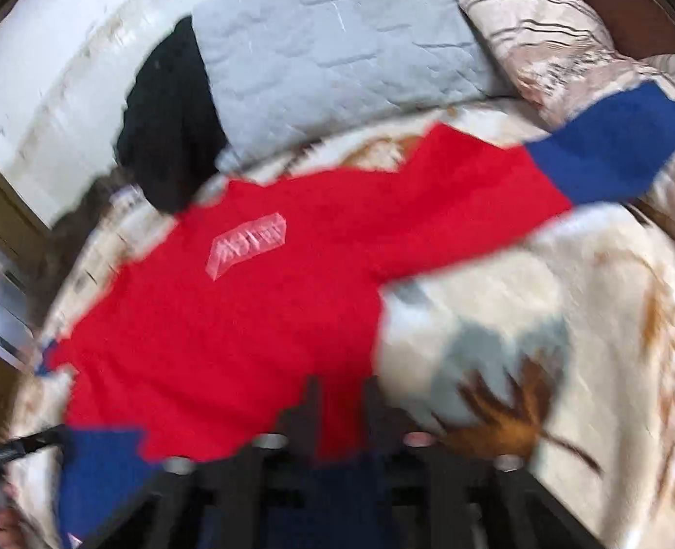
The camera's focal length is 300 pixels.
Ranking pixel 174,370 and pixel 180,128 by depth, the farther comes out as pixel 180,128.
Depth comparison of pixel 461,397 and pixel 221,216: the farther is pixel 221,216.
Pixel 442,272 has a depth from the camera of 205 mm.
Pixel 555,478 sits 91 mm from the camera.
The distance between the lens and pixel 338,486 is 126 mm.
